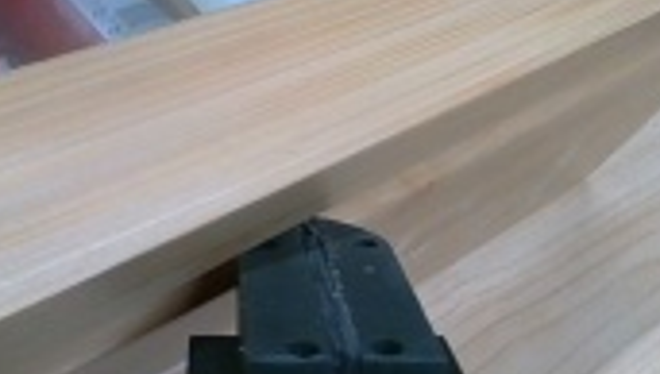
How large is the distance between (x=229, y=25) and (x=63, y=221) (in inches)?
1.29

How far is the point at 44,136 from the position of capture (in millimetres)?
75

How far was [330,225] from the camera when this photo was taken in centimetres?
9.9

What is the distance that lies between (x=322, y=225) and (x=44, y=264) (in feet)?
0.125

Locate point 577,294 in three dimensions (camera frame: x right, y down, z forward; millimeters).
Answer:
(65, 29, 233)

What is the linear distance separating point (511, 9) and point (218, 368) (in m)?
0.066

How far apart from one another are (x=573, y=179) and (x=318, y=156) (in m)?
0.166

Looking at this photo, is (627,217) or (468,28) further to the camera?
(627,217)

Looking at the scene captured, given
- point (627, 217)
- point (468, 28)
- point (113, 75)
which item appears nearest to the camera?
point (113, 75)

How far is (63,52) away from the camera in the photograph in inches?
4.49

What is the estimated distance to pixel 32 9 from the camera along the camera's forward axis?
117 millimetres

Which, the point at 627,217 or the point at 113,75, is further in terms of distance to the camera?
the point at 627,217

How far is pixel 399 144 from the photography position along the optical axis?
0.097m

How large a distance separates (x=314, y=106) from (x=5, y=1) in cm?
5.6

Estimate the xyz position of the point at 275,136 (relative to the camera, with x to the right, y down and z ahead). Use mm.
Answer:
(-6, -5, 86)

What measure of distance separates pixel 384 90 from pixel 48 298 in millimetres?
47

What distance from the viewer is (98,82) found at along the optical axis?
0.081 meters

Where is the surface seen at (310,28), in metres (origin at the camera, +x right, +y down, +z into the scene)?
(-0.003, -0.018, 0.098)

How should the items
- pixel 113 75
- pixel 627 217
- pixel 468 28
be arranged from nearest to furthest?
pixel 113 75, pixel 468 28, pixel 627 217

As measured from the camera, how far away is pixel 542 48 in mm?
116

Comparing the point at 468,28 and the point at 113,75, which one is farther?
the point at 468,28

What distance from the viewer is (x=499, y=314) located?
0.217m

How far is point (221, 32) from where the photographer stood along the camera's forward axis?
0.092m
